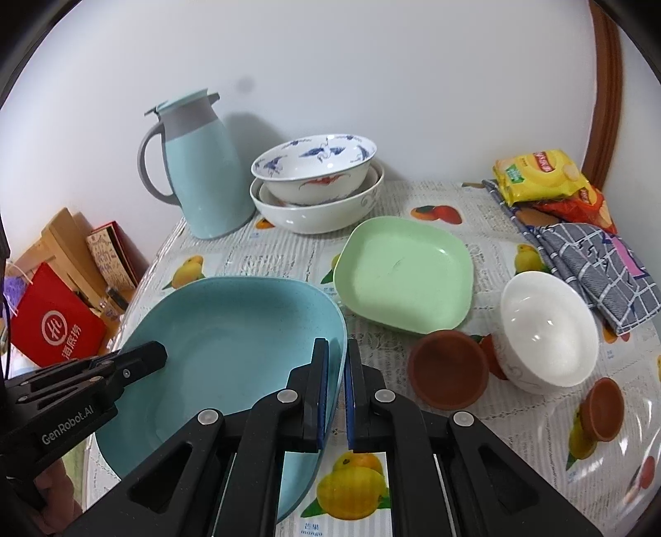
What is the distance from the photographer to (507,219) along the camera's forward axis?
34.9 centimetres

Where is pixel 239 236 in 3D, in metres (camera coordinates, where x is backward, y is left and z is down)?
(-0.380, 0.152, -0.072)

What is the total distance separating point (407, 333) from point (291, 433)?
19.4 cm

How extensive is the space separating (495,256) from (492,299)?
7.1 cm

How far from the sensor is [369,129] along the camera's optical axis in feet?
1.286

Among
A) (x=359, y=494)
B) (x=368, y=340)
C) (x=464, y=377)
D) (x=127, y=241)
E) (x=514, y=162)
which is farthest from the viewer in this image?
(x=127, y=241)

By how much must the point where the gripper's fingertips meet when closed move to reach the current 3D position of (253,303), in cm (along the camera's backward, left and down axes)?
(-3.6, 5.7, -2.2)

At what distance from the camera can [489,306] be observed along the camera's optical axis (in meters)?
0.248

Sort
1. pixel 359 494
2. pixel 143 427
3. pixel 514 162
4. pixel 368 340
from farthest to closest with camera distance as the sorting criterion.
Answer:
pixel 514 162, pixel 368 340, pixel 359 494, pixel 143 427

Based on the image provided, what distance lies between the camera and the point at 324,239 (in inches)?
13.76

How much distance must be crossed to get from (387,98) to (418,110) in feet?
0.193

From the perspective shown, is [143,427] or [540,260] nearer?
[143,427]

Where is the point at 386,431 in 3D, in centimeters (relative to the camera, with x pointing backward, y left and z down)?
(-6.6, -1.5, 4.5)

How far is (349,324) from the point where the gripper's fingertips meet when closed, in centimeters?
12.8

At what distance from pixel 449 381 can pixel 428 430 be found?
0.140m

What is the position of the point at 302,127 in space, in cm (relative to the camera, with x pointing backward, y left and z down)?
(-38.9, 5.8, -27.2)

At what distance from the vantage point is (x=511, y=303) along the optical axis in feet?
0.660

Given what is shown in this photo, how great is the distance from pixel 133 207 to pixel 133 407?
23.69 inches

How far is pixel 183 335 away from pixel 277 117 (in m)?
0.391

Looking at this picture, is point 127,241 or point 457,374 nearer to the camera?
point 457,374

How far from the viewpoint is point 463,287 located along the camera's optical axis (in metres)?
0.263

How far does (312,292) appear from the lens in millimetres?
149

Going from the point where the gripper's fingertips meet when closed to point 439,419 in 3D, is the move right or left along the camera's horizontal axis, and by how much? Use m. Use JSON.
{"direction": "right", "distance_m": 0.033}

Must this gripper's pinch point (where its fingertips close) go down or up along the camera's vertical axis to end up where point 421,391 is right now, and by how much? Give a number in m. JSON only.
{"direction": "down", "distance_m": 0.049}

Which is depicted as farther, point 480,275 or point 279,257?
point 279,257

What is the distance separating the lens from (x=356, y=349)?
10.8cm

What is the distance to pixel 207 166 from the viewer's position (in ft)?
1.013
